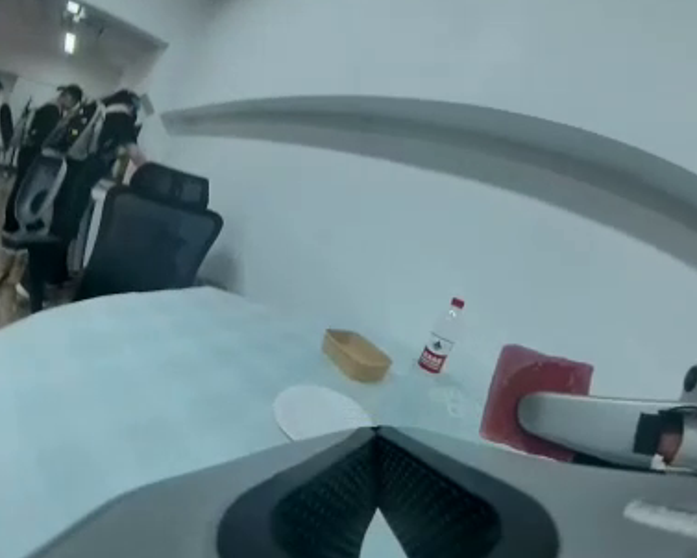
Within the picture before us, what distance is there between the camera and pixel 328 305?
1078 millimetres

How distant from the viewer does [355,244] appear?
3.400 ft

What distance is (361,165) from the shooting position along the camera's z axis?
106.2cm

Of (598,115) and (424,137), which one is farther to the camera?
(424,137)

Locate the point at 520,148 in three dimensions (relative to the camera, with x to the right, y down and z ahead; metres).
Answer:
(0.525, -0.413, 0.740)

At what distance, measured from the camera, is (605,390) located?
0.548m

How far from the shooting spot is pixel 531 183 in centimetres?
72.1

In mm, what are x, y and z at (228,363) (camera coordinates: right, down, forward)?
(-208, 142, 448)

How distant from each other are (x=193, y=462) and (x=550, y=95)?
101.4cm

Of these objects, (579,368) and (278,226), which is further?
(278,226)

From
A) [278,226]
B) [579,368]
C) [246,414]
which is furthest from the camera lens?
[278,226]

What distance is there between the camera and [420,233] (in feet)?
2.965

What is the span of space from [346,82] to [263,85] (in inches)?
22.18

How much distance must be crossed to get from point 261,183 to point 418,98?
91.1 cm

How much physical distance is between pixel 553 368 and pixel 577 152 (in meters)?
0.807

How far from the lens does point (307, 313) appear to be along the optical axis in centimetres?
112.8

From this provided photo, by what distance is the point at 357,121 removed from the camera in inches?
42.78

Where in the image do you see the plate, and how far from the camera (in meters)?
[318,411], 0.413 meters
